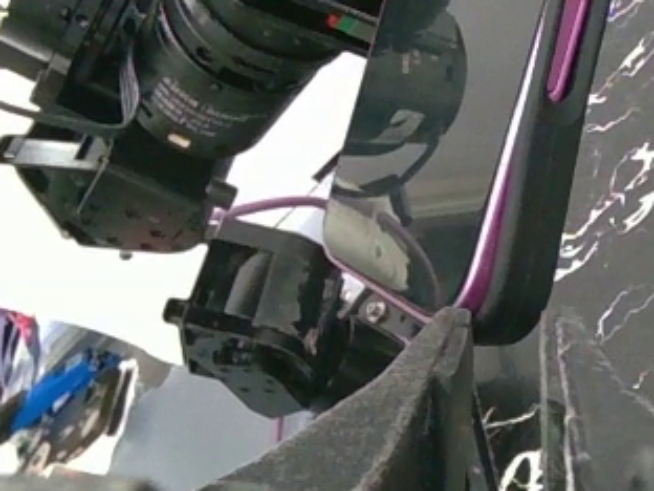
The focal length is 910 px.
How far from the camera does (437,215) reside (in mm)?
163

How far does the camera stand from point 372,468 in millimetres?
82

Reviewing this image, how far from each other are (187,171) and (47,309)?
0.535ft

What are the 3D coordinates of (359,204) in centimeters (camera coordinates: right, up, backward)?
(0.8, 0.9, -19.5)

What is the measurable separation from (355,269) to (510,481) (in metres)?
0.296

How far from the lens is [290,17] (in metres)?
0.241

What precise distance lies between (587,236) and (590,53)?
1.212 feet

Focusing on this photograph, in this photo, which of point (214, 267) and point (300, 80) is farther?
point (214, 267)

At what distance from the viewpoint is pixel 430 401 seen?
101 mm

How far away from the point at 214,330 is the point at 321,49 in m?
0.220

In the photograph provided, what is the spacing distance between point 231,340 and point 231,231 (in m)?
0.061

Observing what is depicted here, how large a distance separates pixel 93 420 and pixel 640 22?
0.603 meters

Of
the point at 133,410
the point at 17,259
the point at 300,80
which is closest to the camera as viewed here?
the point at 300,80

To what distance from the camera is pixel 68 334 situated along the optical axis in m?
1.027

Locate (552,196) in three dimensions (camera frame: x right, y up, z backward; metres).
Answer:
(0.037, 0.008, -0.146)

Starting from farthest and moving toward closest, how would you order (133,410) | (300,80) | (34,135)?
1. (133,410)
2. (34,135)
3. (300,80)

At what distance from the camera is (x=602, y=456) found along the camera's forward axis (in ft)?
0.256

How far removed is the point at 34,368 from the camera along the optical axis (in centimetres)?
103.8

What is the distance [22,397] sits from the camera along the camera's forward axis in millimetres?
1033

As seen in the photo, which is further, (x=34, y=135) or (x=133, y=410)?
(x=133, y=410)

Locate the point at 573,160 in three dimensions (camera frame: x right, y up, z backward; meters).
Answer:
(0.040, 0.014, -0.145)

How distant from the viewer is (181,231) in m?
0.386

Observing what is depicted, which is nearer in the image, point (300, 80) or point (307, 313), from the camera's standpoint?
point (300, 80)
